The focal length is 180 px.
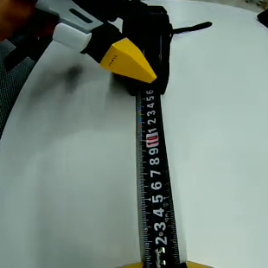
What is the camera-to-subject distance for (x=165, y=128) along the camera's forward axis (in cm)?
17.0

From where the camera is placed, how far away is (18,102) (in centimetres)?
23.6

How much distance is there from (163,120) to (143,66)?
0.051 m

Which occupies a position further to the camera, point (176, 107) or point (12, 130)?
point (12, 130)

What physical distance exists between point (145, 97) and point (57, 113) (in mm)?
102

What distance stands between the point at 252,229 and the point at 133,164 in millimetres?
115

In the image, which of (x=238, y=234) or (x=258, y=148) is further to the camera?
(x=258, y=148)

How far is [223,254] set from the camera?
0.104 meters

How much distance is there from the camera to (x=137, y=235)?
122mm

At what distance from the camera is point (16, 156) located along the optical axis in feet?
0.594

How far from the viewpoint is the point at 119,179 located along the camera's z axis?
149 mm

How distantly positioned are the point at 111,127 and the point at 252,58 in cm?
23.1

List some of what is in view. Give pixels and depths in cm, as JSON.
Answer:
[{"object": "case", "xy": [149, 34], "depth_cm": 15.4}, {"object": "blade", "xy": [156, 187], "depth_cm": 12.3}]

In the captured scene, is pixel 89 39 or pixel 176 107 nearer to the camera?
pixel 89 39

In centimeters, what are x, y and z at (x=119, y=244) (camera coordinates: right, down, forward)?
(-1.4, 8.2, 12.1)

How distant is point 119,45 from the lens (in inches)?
5.54

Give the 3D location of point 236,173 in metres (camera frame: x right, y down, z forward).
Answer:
(0.087, 0.031, 0.137)

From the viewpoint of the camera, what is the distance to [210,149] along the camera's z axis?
15.2 centimetres
